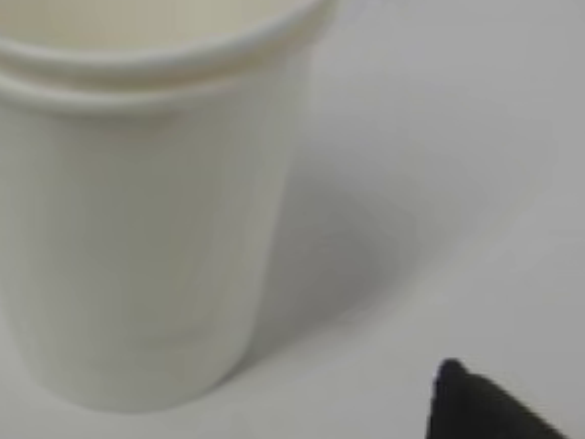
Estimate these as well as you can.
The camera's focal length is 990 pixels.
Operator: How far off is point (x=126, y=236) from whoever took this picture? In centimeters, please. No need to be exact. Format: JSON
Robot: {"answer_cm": 15}
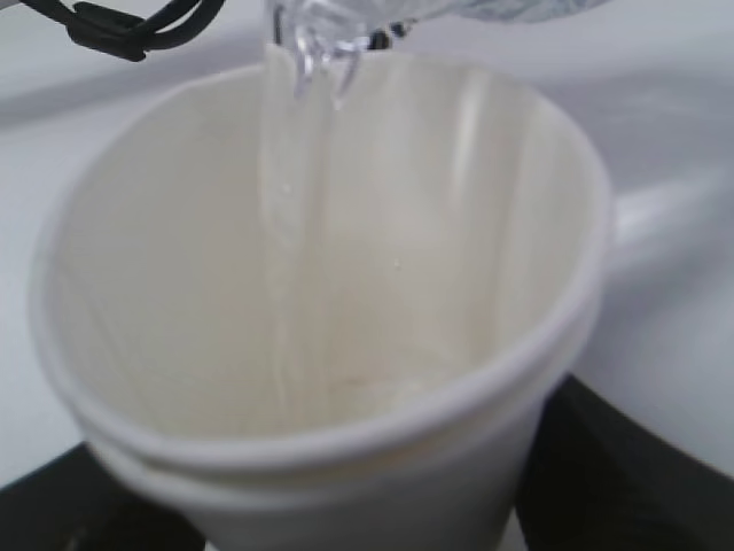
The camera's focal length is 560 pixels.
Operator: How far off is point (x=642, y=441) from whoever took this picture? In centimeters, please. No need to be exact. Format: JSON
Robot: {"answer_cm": 7}
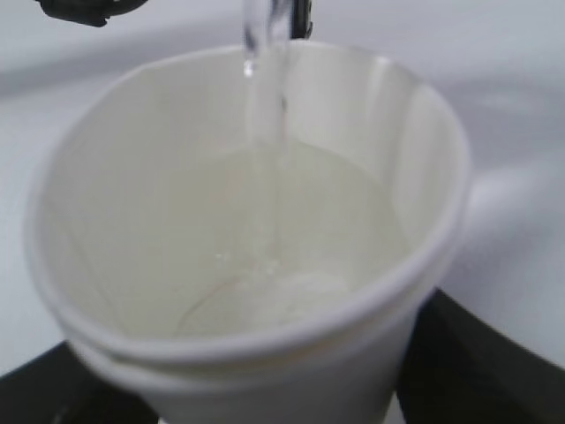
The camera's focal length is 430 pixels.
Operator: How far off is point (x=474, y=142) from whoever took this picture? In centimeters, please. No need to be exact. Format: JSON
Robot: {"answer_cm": 24}
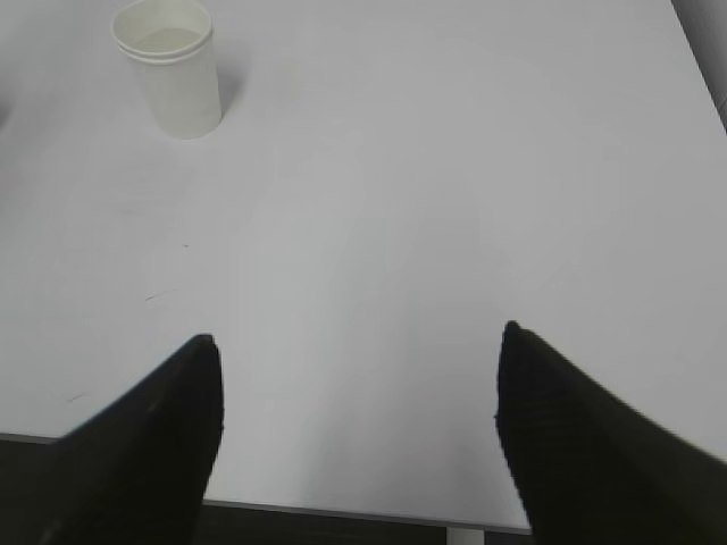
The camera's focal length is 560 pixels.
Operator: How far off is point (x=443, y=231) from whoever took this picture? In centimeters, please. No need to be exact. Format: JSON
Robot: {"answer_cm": 41}
